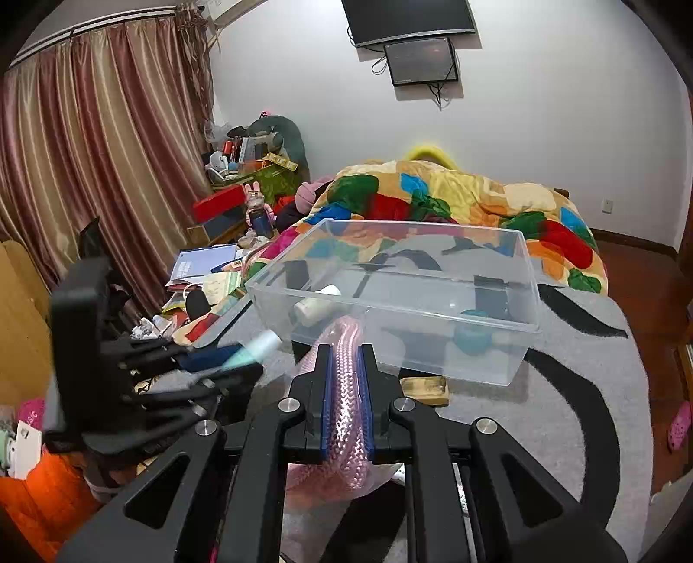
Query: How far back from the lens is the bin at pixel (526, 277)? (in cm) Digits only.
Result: 19.6
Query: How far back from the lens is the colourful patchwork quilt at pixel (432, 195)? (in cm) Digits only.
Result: 78.1
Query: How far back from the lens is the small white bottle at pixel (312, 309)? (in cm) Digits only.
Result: 23.0
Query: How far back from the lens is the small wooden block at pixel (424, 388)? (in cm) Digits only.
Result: 19.2
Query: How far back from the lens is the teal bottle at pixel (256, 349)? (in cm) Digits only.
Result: 20.2
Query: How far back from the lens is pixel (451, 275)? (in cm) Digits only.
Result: 32.1
